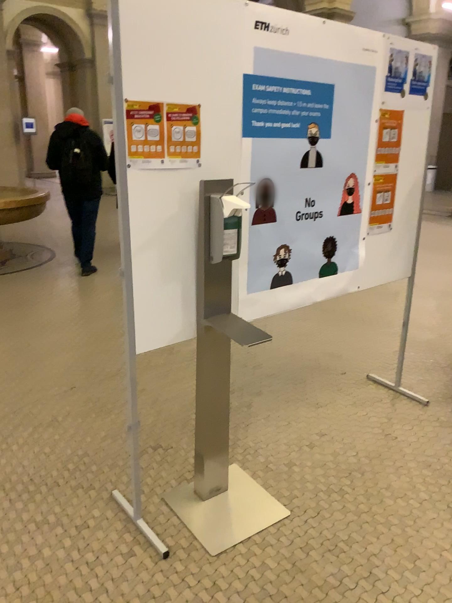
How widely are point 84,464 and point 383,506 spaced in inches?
53.3

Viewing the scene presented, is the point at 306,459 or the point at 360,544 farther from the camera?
the point at 306,459

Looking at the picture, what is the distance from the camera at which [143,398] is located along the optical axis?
2.96m

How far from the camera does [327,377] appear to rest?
3.25m

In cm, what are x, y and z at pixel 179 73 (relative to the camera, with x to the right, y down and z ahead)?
(-15, -73, 164)

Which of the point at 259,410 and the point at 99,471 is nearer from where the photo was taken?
the point at 99,471

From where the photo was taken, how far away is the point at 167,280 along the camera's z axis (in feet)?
5.95

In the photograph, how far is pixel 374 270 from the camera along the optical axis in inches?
105

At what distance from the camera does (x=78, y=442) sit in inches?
98.8

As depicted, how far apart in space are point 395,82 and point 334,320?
2195 millimetres

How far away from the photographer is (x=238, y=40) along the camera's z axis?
176cm

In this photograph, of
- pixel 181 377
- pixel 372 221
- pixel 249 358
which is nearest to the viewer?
pixel 372 221

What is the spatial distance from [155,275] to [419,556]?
1432mm

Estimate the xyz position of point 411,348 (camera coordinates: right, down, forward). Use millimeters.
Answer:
(1384, 398, 3701)

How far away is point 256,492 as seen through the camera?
7.17 ft

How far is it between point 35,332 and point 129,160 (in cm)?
268

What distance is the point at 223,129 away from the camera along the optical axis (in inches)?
71.3

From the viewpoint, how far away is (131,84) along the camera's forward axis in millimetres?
1552

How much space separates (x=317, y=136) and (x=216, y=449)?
1.39m

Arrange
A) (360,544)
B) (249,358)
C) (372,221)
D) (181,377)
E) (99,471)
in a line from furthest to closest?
(249,358)
(181,377)
(372,221)
(99,471)
(360,544)

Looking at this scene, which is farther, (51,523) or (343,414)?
(343,414)

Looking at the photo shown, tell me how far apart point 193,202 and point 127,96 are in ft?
1.38

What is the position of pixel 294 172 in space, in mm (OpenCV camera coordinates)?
(290, -515, 2094)
